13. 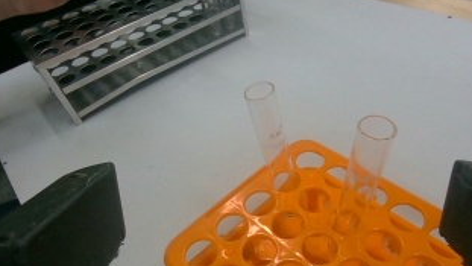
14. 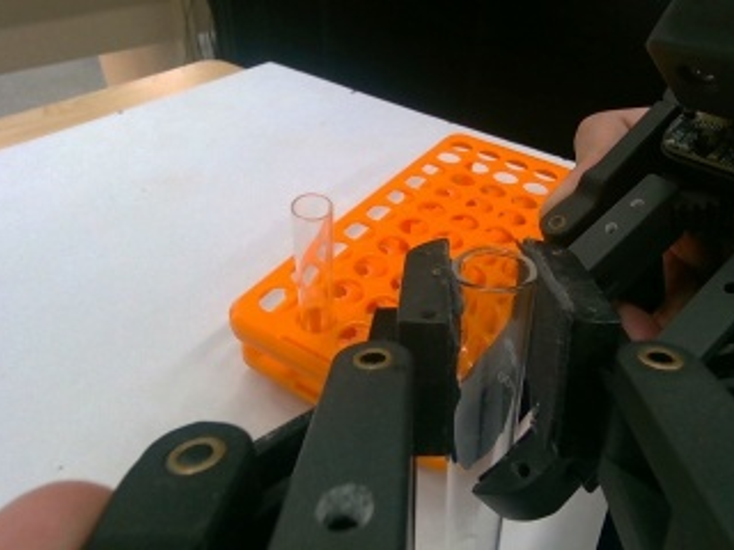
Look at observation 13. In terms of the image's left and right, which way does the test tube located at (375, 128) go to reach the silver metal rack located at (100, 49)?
Left
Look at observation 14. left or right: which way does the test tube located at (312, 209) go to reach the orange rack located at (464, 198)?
Right
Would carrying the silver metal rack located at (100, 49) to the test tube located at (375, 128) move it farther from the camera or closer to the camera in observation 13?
Closer
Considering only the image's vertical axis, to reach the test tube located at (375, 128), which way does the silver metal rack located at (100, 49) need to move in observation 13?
Down
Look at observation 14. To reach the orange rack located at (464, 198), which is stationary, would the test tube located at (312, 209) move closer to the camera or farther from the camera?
Farther
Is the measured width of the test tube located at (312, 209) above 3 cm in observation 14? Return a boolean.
False
